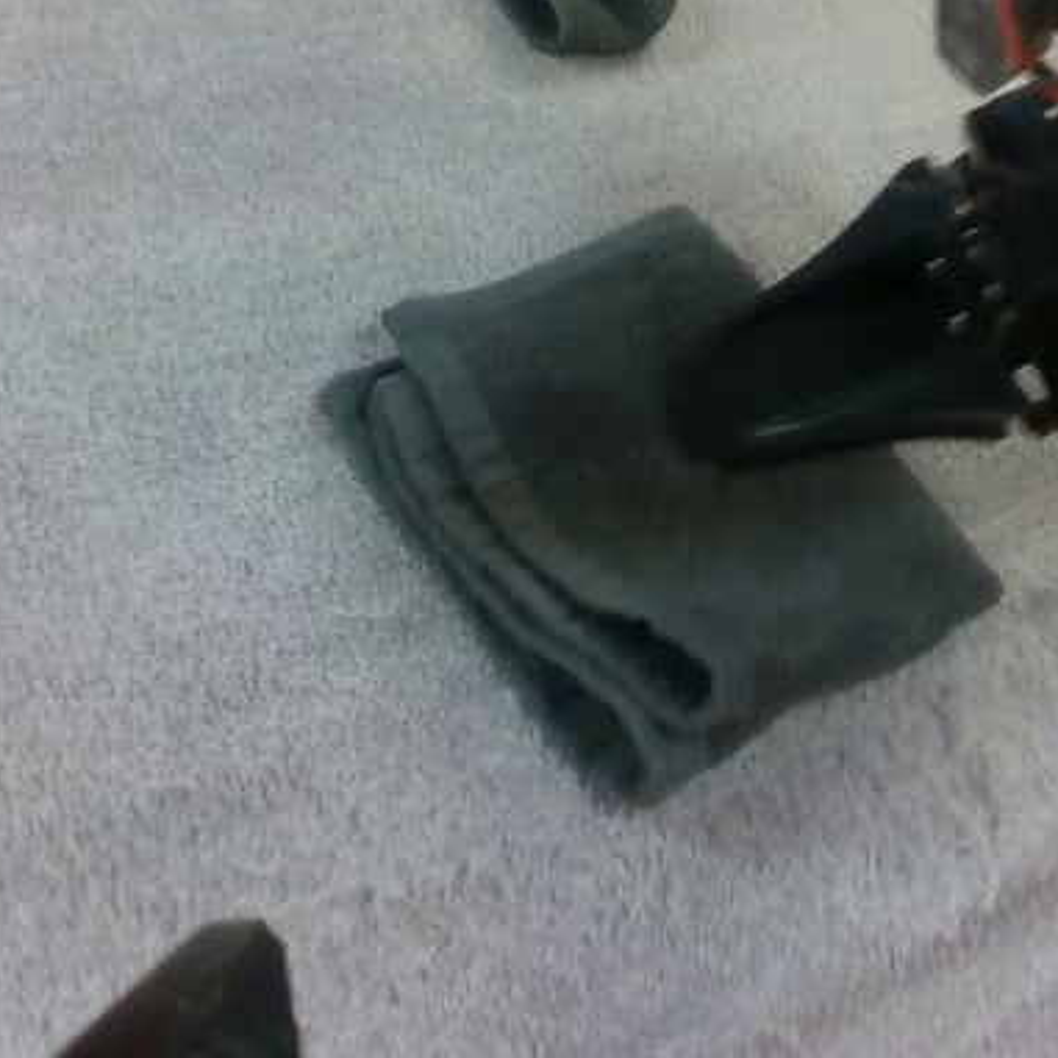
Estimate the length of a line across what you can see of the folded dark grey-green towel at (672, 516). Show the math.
Physical size ~ 13.0 cm
Endpoints: (497, 283), (809, 698)
Size in pixels = sqrt((809 - 497)**2 + (698 - 283)**2) = 519 px
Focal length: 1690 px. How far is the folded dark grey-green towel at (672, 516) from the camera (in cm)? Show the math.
Depth = focal length * physical size / size in pixels = 1690 * 13.0 / 519 = 42.3 cm
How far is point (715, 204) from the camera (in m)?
0.487
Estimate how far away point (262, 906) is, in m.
0.328
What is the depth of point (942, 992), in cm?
38.3
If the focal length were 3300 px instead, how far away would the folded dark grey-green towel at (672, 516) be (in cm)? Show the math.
Depth = focal length * physical size / size in pixels = 3300 * 13.0 / 519 = 82.7 cm
